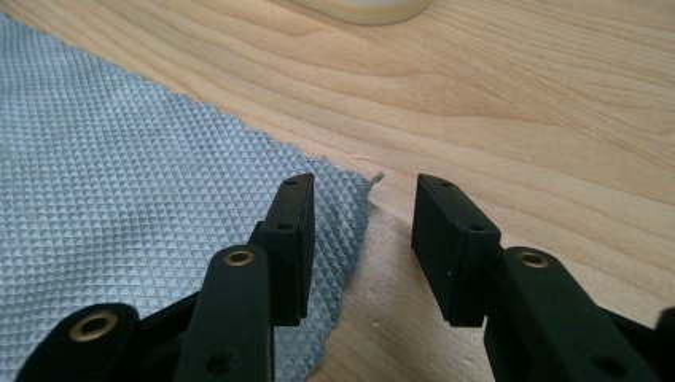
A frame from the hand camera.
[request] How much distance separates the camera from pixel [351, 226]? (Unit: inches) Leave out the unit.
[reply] 4.4
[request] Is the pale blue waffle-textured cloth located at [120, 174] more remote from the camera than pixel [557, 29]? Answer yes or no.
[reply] no
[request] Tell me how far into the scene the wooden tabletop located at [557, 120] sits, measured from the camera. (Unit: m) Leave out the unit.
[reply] 0.135
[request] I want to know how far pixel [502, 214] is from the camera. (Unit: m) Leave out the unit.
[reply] 0.115
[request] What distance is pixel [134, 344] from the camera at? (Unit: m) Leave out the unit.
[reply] 0.054
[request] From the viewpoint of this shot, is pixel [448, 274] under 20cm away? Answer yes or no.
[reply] yes
